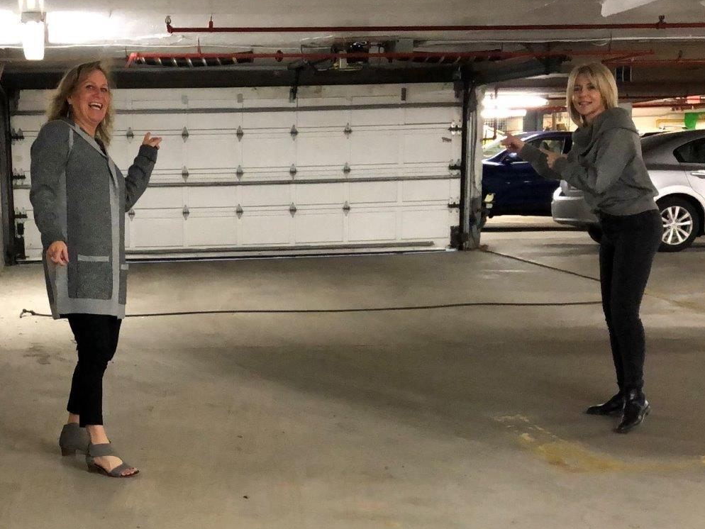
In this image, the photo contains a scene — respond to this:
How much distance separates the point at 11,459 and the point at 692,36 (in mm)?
8124

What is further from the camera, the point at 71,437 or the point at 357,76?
the point at 357,76

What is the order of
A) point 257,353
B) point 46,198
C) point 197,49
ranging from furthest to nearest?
point 197,49
point 257,353
point 46,198

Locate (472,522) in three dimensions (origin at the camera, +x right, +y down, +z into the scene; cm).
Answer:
(44, 94, 298)

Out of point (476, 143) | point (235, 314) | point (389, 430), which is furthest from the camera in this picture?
point (476, 143)

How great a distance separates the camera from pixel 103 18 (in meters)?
7.54

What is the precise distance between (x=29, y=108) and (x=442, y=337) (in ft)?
22.2

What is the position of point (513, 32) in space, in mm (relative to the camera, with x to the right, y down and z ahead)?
(1698, -2437, 8575)

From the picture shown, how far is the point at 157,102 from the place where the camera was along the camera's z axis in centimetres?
1046

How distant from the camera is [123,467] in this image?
134 inches

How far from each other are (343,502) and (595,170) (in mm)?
1922

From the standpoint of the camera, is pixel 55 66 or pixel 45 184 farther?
pixel 55 66

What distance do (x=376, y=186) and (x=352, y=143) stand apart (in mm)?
670

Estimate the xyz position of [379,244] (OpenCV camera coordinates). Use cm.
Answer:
(36, -28, 1111)

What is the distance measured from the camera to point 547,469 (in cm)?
350

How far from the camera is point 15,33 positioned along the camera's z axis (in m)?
7.85

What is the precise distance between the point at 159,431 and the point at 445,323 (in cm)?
312

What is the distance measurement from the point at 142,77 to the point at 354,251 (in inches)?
140

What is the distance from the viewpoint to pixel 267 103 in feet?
35.0

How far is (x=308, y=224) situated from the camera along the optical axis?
431 inches

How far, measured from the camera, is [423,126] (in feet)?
36.2

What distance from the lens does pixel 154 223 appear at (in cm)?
1061

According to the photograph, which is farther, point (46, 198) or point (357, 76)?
point (357, 76)
